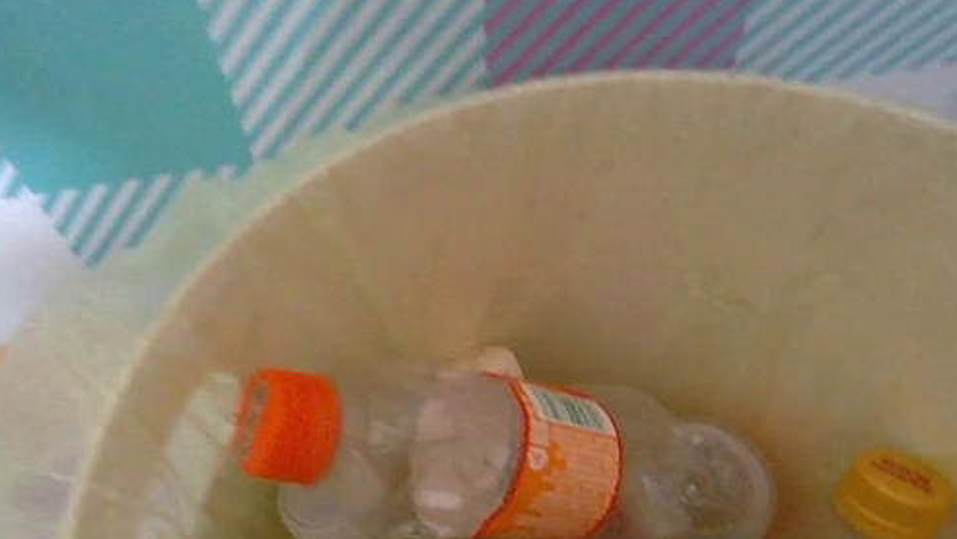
Query: Scanning the photo from its left edge to its right, does the centre come after or before the bin at (794,263)?
Result: before
Query: When the bin at (794,263) is dragged toward the photo's centre, which side of it trails, right or left?
Result: right
